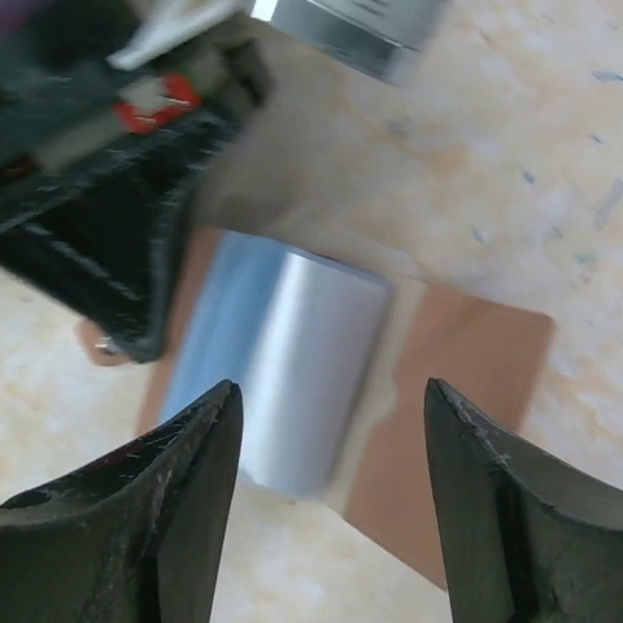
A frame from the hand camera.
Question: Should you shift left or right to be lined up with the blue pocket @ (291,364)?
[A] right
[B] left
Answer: [B]

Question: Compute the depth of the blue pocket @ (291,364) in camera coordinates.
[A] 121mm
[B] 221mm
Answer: [B]

